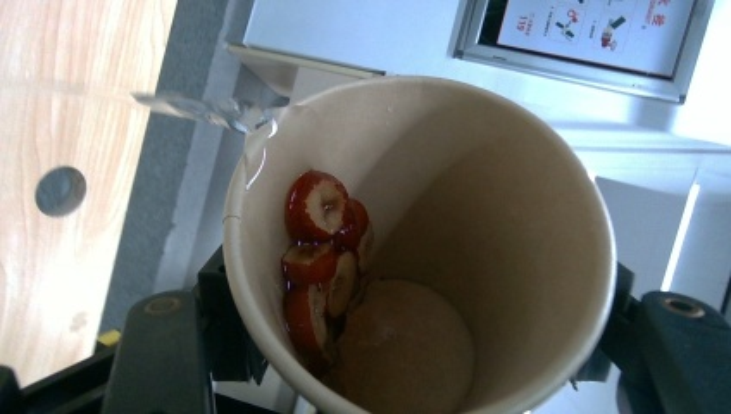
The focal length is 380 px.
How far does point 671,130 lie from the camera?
1282 mm

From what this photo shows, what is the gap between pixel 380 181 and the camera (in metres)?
0.12

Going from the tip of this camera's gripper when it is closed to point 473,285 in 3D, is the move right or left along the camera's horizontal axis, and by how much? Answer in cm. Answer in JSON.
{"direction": "right", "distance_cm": 2.8}

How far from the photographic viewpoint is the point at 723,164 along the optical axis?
1.41m

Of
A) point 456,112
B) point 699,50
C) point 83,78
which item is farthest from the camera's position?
point 699,50

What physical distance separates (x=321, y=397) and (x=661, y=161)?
1.90 meters

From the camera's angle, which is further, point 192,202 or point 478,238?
point 192,202

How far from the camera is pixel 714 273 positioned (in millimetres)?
1594

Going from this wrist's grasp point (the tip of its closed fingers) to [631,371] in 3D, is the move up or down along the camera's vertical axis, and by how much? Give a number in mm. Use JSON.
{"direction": "down", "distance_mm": 23}

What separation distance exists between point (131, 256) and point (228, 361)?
1.45 meters

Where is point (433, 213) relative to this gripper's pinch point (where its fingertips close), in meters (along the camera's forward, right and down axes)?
(0.017, 0.015, -0.004)

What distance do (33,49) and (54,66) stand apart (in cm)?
1.9

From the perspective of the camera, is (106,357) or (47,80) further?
(47,80)

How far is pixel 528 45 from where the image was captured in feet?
4.32

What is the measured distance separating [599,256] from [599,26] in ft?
5.13

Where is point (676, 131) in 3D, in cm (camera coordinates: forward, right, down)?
(127.8, 107.4, -25.8)

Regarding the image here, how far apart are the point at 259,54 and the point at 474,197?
1.60 meters

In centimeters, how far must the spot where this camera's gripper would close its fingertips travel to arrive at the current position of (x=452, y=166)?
2.5

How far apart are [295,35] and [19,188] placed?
1.33 m

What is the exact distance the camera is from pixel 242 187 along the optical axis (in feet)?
0.24

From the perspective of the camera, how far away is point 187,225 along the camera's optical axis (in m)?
1.56

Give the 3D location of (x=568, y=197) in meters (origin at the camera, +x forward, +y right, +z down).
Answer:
(0.081, 0.044, -0.002)

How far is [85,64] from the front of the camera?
13.52 inches

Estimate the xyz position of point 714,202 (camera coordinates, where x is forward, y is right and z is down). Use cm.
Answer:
(156.3, 147.1, -1.8)

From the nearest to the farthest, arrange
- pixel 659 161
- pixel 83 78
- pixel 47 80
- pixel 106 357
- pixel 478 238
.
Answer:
pixel 106 357 → pixel 478 238 → pixel 47 80 → pixel 83 78 → pixel 659 161

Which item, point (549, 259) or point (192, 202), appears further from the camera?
point (192, 202)

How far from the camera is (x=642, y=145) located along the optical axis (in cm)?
141.9
